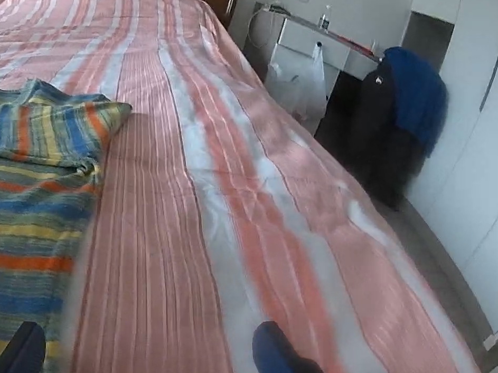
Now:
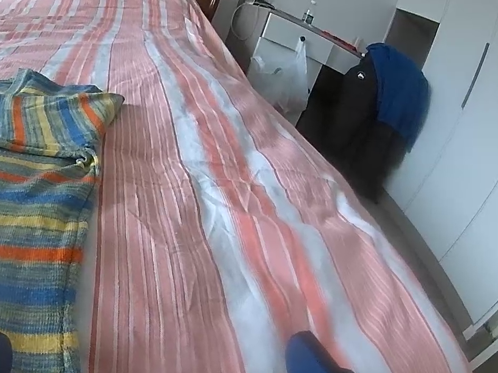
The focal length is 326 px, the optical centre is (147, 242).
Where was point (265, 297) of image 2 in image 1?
[264, 309]
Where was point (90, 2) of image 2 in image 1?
[105, 12]
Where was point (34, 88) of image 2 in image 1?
[41, 98]
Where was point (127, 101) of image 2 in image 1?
[135, 109]
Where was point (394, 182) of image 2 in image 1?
[414, 189]
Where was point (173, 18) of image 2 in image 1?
[188, 26]
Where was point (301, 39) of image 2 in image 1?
[318, 44]
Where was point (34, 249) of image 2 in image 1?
[25, 258]
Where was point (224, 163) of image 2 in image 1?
[230, 171]
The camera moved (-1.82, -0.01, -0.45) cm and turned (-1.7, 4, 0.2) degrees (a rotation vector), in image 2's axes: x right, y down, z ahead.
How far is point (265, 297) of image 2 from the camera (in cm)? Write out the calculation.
In image 1: (264, 309)
Lens distortion: too large to triangulate
Estimated depth: about 20.3 cm
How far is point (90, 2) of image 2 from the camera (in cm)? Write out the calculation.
In image 1: (105, 12)
Lens distortion: too large to triangulate
Estimated depth: about 106.8 cm
